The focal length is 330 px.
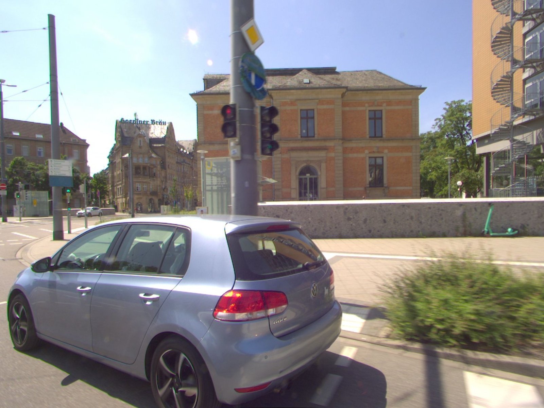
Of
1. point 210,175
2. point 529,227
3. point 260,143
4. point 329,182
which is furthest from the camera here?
point 329,182

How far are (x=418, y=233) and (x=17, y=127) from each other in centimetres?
8600

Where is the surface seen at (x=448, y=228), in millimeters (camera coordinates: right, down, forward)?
(6400, 859, 11968)

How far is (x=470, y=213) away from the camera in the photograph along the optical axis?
11.8m

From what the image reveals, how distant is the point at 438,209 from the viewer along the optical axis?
12030mm

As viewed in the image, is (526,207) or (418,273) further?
(526,207)

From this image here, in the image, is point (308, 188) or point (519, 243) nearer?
point (519, 243)

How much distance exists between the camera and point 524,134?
27974mm

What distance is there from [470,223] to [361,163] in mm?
18594

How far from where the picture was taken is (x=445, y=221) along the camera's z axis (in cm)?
1198

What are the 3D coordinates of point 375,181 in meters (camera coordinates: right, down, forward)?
(9.31, -2.00, 29.98)

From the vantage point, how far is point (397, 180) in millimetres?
29700

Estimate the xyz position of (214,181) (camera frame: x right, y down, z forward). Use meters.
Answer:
(-3.66, -1.40, 21.52)

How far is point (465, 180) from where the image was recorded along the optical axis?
3513cm

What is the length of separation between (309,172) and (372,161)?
6847 millimetres

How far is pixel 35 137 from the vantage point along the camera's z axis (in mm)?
72548

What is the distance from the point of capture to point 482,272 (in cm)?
437

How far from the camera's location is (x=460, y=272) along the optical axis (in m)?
4.53

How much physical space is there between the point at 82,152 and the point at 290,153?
67672 mm

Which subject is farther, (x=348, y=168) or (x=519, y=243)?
(x=348, y=168)

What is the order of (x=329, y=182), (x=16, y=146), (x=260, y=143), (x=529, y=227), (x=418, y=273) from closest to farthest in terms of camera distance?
(x=260, y=143), (x=418, y=273), (x=529, y=227), (x=329, y=182), (x=16, y=146)

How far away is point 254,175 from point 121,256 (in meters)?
3.16

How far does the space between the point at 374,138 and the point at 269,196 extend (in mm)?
10670
